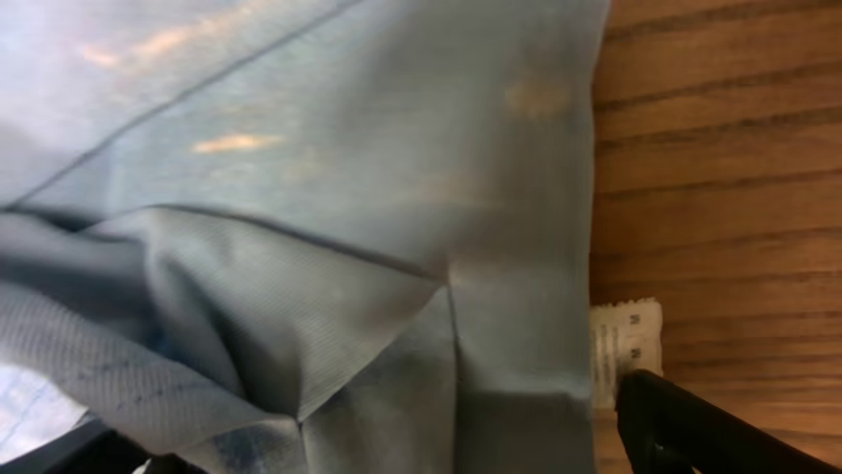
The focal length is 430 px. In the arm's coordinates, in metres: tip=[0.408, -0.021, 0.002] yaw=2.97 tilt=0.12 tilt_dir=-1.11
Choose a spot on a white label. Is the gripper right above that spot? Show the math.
White label: pixel (625, 345)
Spot straight below the gripper: (416, 389)
Gap right in the picture: about 0.046 m
Gap up in the picture: about 0.009 m
Picture right, in the arm's axes = (cos(yaw), sin(yaw)) = (cos(2.97), sin(2.97)) = (-0.985, 0.171)
Picture up, in the arm's axes = (-sin(yaw), cos(yaw)) = (-0.171, -0.985)
Move = gap right * picture right + gap up * picture up = 0.046 * (-0.985, 0.171) + 0.009 * (-0.171, -0.985) = (-0.047, -0.001) m
New position = tip + move = (0.408, -0.021) + (-0.047, -0.001) = (0.361, -0.022) m
Distance to move = sqrt((-0.047)^2 + (-0.001)^2) = 0.047 m
Lined up (within 0.02 m)? 0.047 >= 0.02, so no
